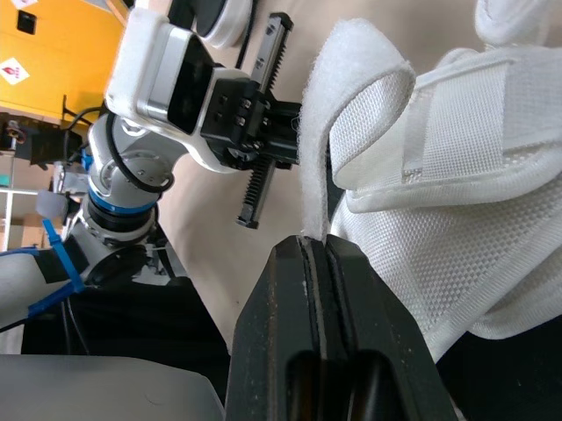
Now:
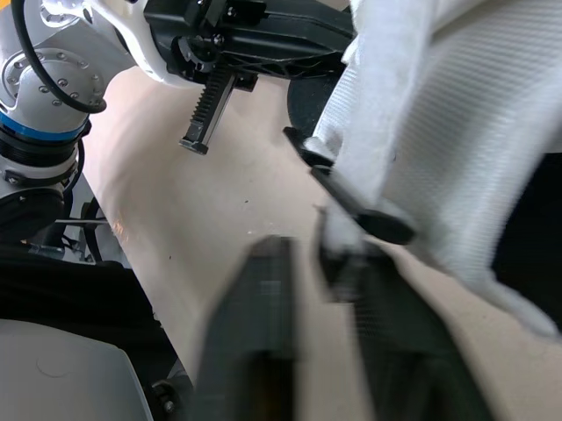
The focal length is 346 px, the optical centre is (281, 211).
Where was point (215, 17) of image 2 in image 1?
[254, 131]
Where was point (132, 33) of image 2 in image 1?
[192, 146]
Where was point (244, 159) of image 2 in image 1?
[290, 218]
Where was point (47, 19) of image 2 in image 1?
[128, 129]
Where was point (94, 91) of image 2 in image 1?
[164, 172]
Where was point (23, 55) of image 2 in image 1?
[112, 160]
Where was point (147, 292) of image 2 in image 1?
[220, 329]
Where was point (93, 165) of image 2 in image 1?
[164, 214]
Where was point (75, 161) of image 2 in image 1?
[153, 221]
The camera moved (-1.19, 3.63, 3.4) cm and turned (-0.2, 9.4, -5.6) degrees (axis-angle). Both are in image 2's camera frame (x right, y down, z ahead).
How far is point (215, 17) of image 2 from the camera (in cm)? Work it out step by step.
Same point in image 1: (254, 131)
Lens distortion: small
With the camera's turn undone = (254, 131) rotated by (0.2, -9.4, 5.6) degrees = (204, 123)
Disparity in y = 123 - 17 = 106 px
Pixels from centre = 123 - 211 = -88 px
Depth = (focal length * move down - pixels from centre * move ahead) / disparity = (346 * 3.63 - (-88) * 3.4) / 106 = (1255.98 - (-299.2)) / 106 = 1555.18 / 106 = 14.7 cm
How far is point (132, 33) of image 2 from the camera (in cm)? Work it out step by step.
Same point in image 1: (192, 146)
Lens distortion: small
With the camera's turn undone = (192, 146) rotated by (0.2, -9.4, 5.6) degrees = (136, 129)
Disparity in y = 129 - 33 = 96 px
Pixels from centre = 129 - 211 = -82 px
Depth = (focal length * move down - pixels from centre * move ahead) / disparity = (346 * 3.63 - (-82) * 3.4) / 96 = (1255.98 - (-278.8)) / 96 = 1534.78 / 96 = 16.0 cm
